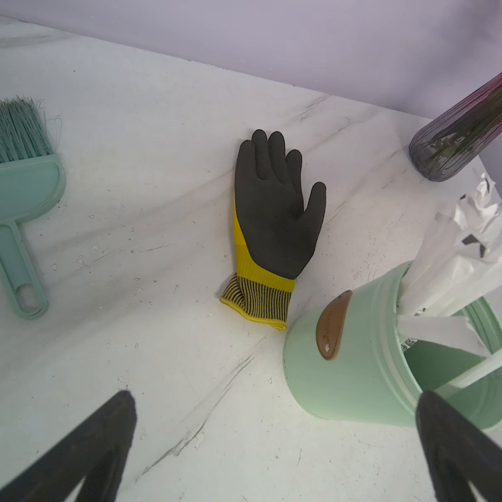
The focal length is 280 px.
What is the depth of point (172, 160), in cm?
32.6
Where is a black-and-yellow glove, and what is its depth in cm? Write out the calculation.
Position in the image: (275, 229)
Edge pixels: (264, 323), (285, 147)
Size in the image = √((285 − 264)² + (323 − 147)²) = 177 px
Real size ≈ 21.9 cm
Depth = focal length × real size ÷ size in the image = 280 × 21.9 ÷ 177 = 34.6 cm
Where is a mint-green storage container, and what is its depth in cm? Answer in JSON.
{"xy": [367, 385], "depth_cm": 18.8}
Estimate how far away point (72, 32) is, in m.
0.351
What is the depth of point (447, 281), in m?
0.131
